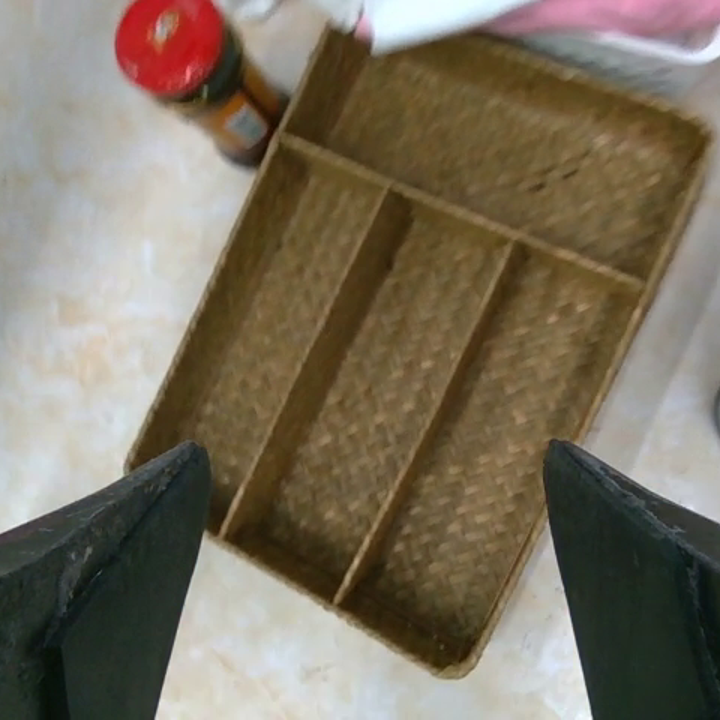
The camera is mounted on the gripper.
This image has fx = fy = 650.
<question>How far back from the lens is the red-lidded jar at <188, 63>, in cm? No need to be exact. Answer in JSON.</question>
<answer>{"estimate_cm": 35}</answer>
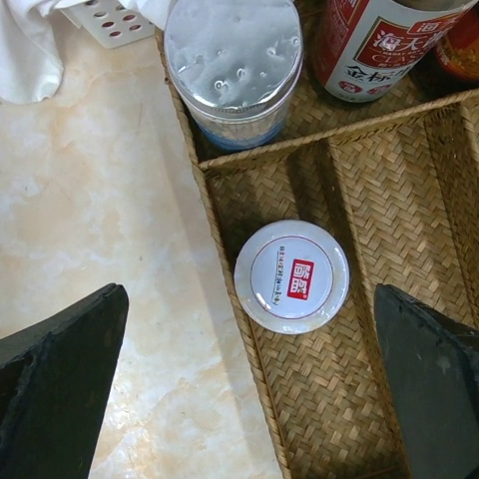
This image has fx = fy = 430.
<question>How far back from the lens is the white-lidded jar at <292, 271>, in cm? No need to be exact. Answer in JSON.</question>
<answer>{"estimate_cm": 23}</answer>
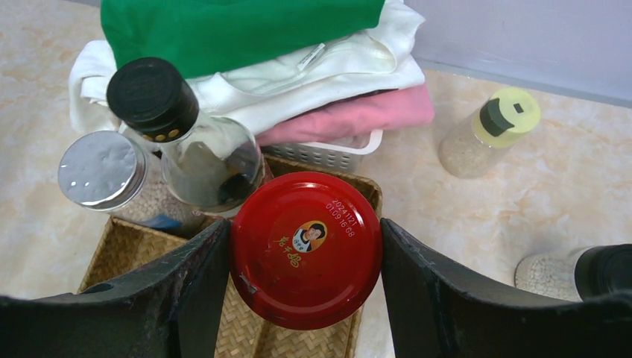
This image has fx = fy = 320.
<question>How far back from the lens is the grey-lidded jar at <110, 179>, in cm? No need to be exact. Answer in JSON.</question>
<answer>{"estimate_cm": 22}</answer>
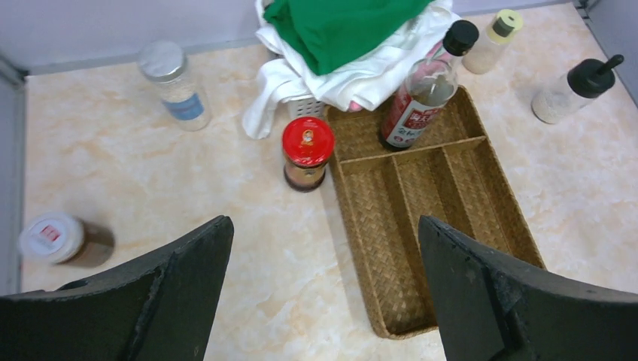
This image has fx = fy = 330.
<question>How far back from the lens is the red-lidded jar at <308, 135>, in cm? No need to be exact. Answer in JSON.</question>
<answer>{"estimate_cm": 41}</answer>
